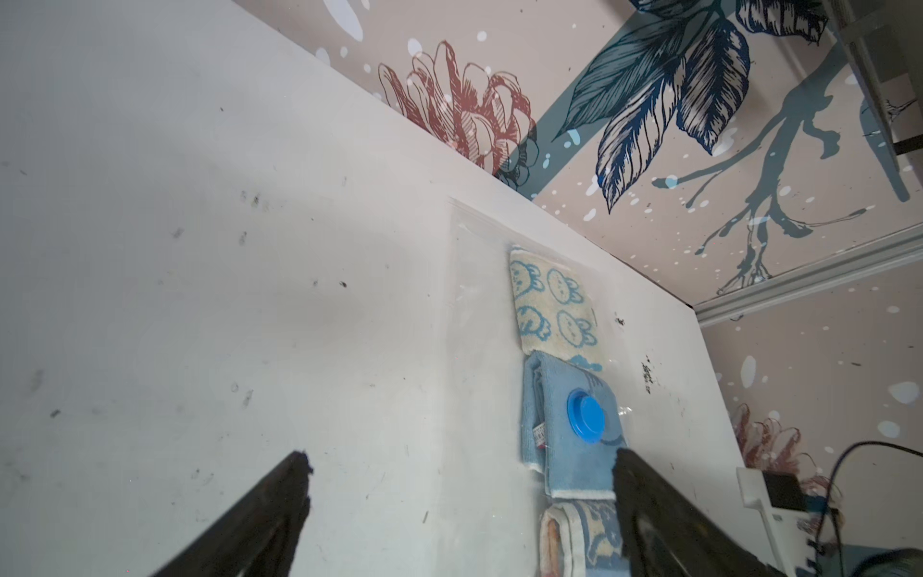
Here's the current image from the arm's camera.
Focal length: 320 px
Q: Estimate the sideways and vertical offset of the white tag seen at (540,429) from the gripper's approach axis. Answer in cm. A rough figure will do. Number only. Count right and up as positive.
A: 8, -19
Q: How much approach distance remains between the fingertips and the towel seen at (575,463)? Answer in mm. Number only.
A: 153
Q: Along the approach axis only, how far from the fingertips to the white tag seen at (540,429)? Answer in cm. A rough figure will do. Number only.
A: 17
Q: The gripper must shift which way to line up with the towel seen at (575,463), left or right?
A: right
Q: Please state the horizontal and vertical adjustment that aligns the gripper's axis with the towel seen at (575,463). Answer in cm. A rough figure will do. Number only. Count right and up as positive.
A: 12, -21
